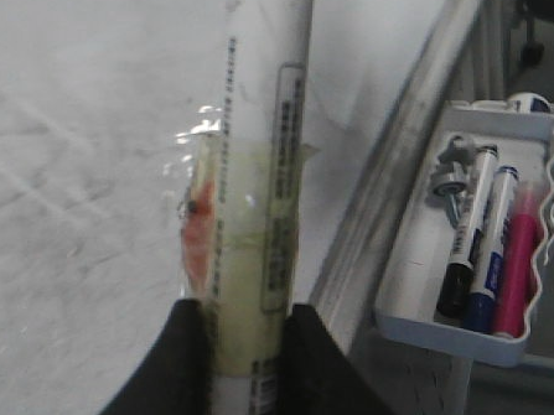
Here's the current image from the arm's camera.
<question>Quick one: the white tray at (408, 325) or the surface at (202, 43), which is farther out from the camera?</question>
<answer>the white tray at (408, 325)</answer>
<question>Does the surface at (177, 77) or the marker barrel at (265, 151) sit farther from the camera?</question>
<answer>the surface at (177, 77)</answer>
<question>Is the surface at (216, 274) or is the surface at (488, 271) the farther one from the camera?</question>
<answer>the surface at (488, 271)</answer>
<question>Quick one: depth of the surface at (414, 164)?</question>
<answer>24.9 centimetres</answer>
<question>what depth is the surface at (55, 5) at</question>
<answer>19.6 centimetres</answer>
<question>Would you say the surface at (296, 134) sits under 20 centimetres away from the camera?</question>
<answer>yes</answer>
